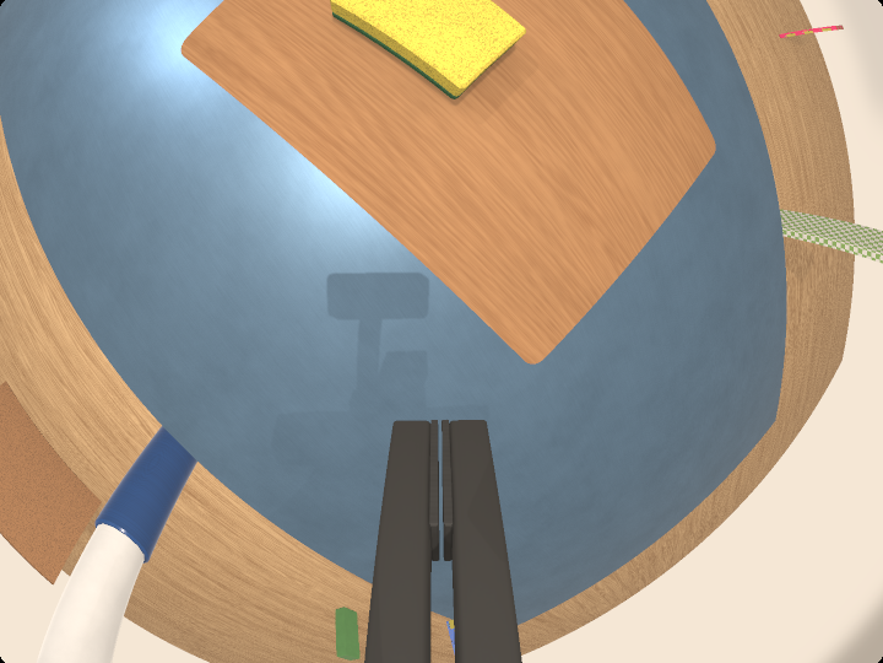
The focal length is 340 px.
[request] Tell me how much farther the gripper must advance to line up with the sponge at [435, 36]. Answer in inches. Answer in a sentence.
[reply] Moving straight along its axis, the tool tip reaches the level of the sponge at [435, 36] after 5.7 in.
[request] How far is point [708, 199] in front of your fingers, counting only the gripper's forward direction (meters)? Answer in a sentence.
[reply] To be level with point [708, 199], the gripper must still advance 0.210 m.
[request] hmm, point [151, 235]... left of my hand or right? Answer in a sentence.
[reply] Relative to my fingers, point [151, 235] is on my left.
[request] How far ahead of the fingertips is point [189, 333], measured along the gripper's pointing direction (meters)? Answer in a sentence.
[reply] Depth-wise, along the approach, point [189, 333] lies in front of the fingers by 0.110 m.
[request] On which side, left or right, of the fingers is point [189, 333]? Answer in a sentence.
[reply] Point [189, 333] is positioned to the gripper's left.
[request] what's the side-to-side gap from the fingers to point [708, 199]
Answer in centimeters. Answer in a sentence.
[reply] The left-right offset of point [708, 199] with respect to the end effector is 27.5 cm to the right.
